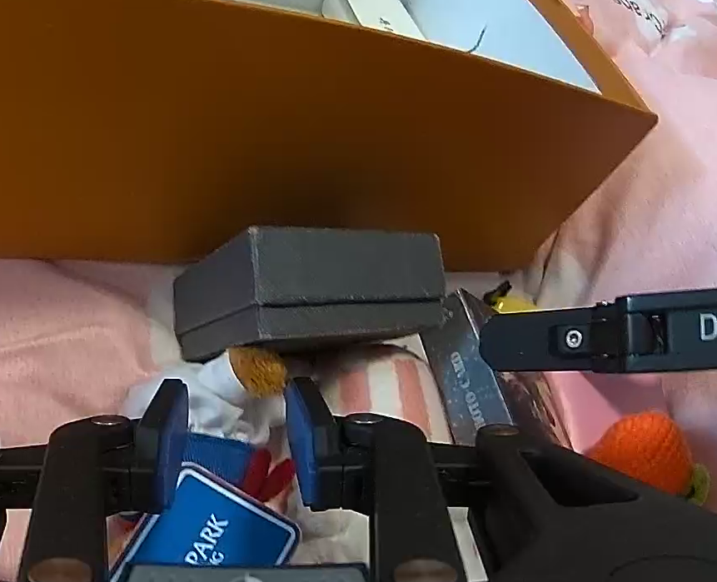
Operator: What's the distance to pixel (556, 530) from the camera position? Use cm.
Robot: 7.0
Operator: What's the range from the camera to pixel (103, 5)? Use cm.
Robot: 13.1
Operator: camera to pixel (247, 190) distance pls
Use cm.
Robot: 20.7
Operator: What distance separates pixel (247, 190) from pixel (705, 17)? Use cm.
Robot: 72.9
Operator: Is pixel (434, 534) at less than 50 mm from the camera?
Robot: No.
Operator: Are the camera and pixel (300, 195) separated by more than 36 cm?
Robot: No.
